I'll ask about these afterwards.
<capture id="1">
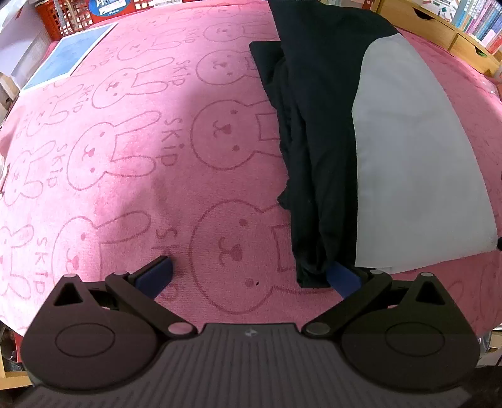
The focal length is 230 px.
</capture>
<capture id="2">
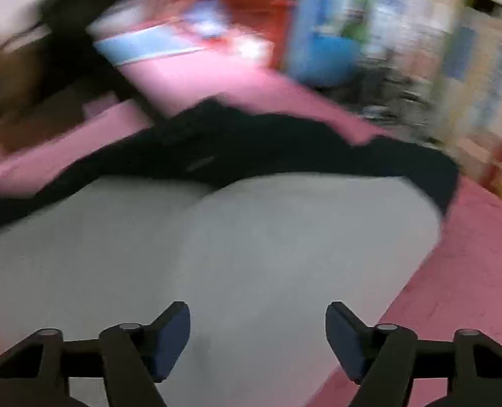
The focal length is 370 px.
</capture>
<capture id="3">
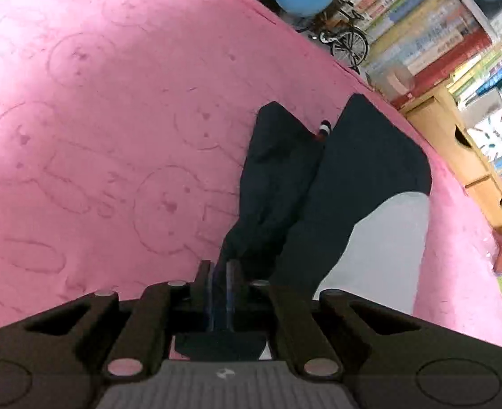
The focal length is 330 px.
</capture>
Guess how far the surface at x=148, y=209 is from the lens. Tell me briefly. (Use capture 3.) The scene depth at the surface at x=148, y=209 is 0.275 m.
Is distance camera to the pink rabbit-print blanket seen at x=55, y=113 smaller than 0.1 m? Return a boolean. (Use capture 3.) false
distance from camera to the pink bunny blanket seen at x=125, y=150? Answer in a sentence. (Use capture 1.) The pink bunny blanket seen at x=125, y=150 appears at a camera distance of 0.213 m.
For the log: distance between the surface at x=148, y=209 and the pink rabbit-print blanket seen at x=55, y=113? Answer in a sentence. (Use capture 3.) The distance from the surface at x=148, y=209 to the pink rabbit-print blanket seen at x=55, y=113 is 0.121 m.
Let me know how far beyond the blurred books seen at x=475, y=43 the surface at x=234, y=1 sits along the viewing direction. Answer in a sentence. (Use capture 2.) Along the optical axis, the surface at x=234, y=1 is offset behind the blurred books seen at x=475, y=43 by 0.164 m.
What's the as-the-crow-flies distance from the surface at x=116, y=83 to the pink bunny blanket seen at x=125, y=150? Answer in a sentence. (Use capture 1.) From the surface at x=116, y=83 to the pink bunny blanket seen at x=125, y=150 it is 0.133 m.
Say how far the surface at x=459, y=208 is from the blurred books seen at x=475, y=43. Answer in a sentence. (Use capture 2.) The distance of the surface at x=459, y=208 from the blurred books seen at x=475, y=43 is about 0.206 m.
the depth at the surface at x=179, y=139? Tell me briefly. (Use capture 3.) The surface at x=179, y=139 sits 0.311 m from the camera.
